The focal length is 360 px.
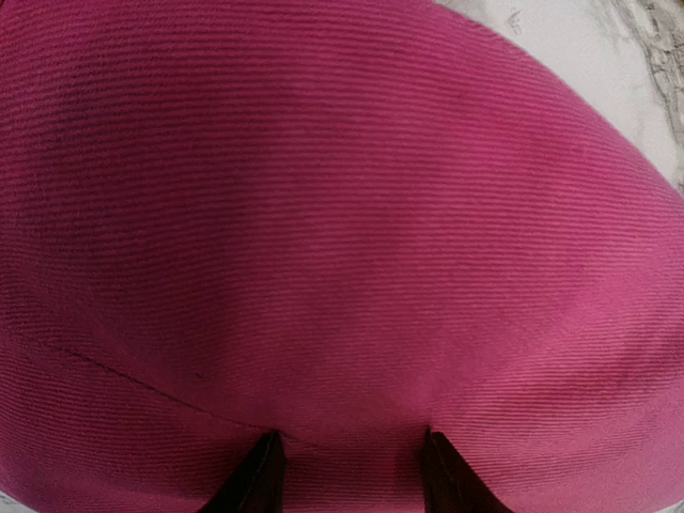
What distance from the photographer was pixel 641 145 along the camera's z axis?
9.1cm

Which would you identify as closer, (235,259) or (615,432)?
(235,259)

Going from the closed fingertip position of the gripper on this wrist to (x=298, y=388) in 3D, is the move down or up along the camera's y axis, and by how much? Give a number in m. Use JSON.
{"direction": "up", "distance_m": 0.023}

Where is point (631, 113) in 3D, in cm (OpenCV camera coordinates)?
(9.3, -4.9, 8.6)

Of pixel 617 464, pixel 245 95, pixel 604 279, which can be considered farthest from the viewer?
pixel 617 464

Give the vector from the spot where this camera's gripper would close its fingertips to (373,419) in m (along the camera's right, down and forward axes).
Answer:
(0.006, -0.012, -0.005)

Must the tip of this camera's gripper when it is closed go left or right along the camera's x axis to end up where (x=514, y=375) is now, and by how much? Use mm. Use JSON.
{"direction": "right", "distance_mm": 46}

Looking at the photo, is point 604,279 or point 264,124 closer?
point 264,124

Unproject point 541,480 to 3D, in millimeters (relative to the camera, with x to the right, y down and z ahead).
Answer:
(70, 79, 102)

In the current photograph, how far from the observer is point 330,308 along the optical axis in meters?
0.080

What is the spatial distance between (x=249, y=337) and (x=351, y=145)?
4.7 cm

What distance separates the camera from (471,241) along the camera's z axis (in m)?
0.081

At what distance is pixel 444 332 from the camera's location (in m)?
0.085

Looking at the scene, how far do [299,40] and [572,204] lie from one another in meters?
0.079

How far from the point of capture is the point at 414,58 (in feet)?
0.232

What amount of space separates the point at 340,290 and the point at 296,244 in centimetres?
1.4

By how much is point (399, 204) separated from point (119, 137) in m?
0.063

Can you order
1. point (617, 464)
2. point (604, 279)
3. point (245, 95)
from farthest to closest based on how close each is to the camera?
point (617, 464) → point (604, 279) → point (245, 95)

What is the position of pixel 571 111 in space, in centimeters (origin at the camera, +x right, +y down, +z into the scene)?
(6.1, -4.2, 8.0)

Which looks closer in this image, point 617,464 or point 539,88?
point 539,88

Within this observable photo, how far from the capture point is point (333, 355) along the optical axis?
3.25 inches

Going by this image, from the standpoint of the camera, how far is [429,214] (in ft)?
0.258

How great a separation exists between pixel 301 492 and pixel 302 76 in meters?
0.106

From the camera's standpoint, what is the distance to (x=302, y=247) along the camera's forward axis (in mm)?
76

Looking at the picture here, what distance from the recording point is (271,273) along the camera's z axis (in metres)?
0.076

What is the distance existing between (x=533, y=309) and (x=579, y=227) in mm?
26

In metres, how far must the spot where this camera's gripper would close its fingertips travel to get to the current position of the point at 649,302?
0.110
